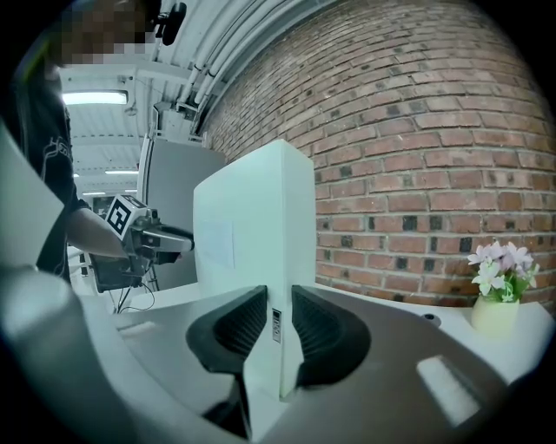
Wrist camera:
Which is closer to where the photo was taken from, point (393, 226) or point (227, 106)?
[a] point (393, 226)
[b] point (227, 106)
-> a
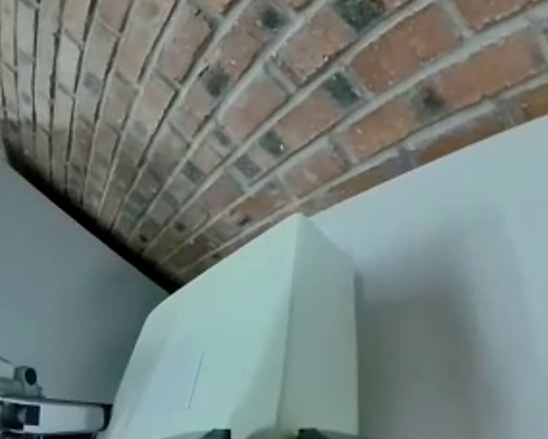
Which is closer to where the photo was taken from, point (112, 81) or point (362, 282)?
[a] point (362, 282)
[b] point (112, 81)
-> a
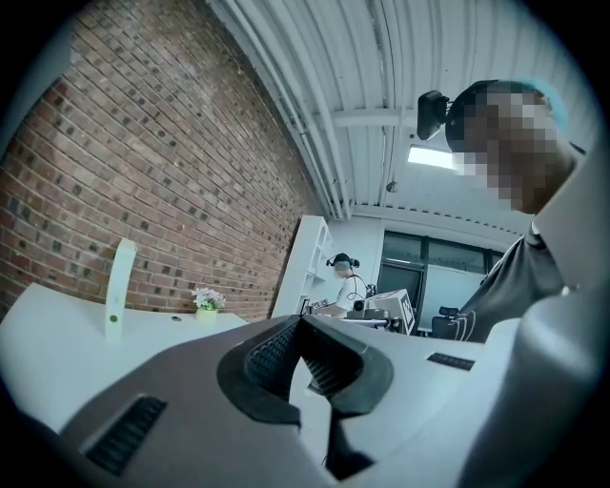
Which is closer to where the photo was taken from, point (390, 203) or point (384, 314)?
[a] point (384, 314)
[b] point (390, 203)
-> a
